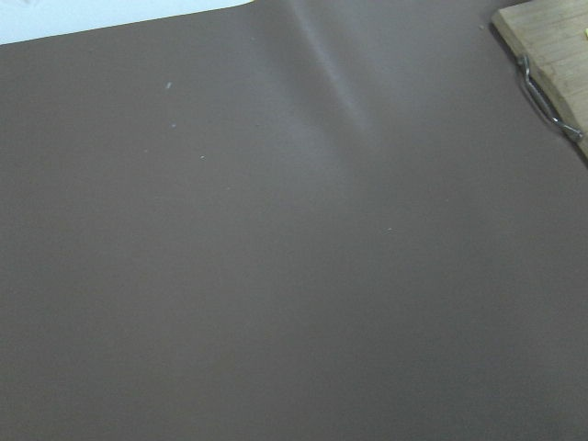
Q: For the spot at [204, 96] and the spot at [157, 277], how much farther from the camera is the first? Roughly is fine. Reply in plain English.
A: The spot at [204, 96] is 2in farther back.
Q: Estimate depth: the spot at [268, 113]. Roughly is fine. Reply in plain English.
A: Roughly 16in from the viewpoint.
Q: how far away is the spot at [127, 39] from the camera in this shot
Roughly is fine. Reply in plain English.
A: 16in, roughly.
